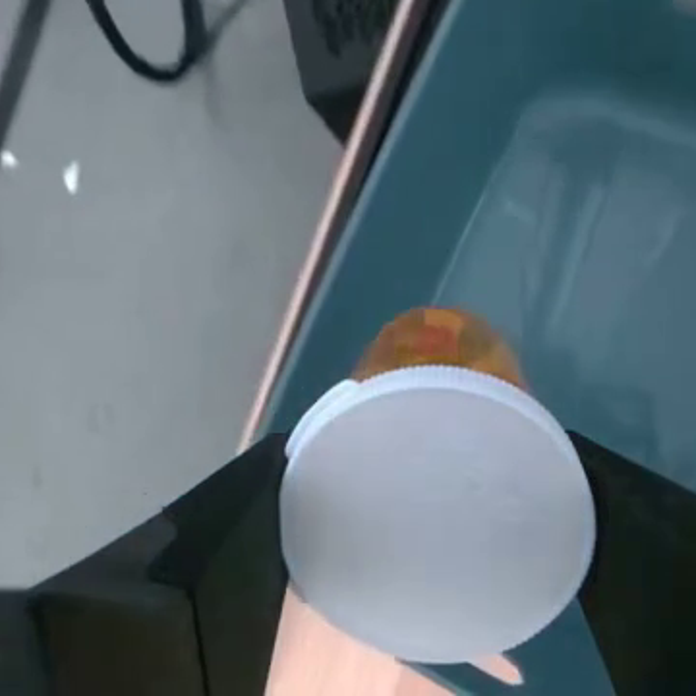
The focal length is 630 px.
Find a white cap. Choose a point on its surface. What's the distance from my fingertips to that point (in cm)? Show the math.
Where the fingertips would meet: at (426, 463), depth ~ 11.0 cm
White cap: at (437, 511), depth ~ 8.5 cm
Ahead = object depth - fingertip depth = 8.5 - 11.0 = -2.5 cm
Right of the fingertips ~ -0.1 cm
Down from the fingertips ~ 0.2 cm
Distance = sqrt(ahead**2 + right**2 + down**2) = sqrt((-2.5)**2 + (-0.1)**2 + 0.2**2) = 2.5 cm
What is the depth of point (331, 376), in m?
0.19
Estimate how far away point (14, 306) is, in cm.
129.0
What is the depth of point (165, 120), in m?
1.21
